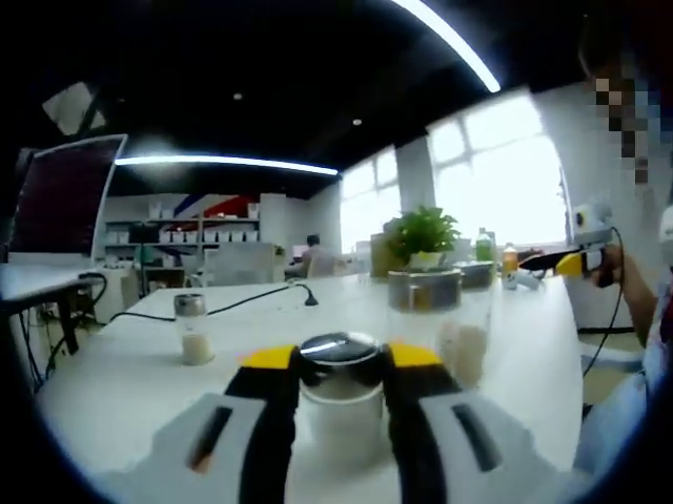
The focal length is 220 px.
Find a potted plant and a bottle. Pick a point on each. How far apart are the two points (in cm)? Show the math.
Potted plant: at (422, 235), depth ≈ 98.3 cm
Bottle: at (510, 257), depth ≈ 59.5 cm
Difference in the image plane ≈ 22.6 cm
Depth difference = 98.3 - 59.5 = 38.8 cm
Straight-line distance = √(difference in the image plane² + depth difference²) = √(22.6² + 38.8²) = 44.9 cm
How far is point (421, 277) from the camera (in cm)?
13.5
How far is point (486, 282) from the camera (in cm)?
17.3
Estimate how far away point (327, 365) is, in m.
0.085
